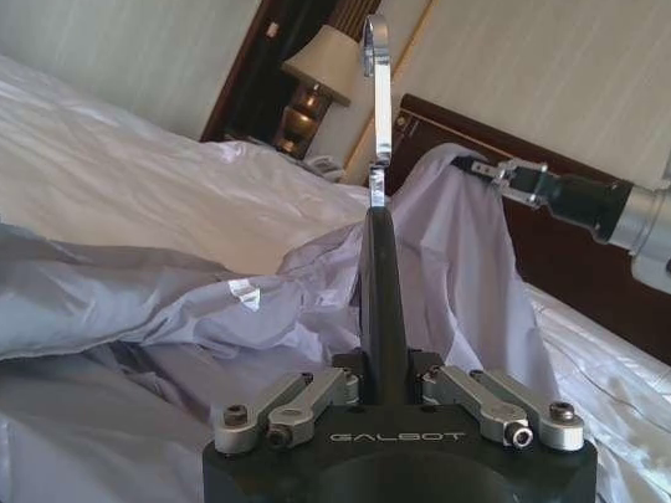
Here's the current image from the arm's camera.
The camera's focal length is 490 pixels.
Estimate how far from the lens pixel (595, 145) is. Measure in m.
1.96 meters
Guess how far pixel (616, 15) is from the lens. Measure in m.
1.98 meters
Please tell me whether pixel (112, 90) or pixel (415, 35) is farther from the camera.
pixel (112, 90)
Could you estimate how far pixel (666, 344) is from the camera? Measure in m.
1.66 meters
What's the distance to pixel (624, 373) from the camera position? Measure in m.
1.10 meters
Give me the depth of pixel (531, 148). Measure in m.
2.07 meters
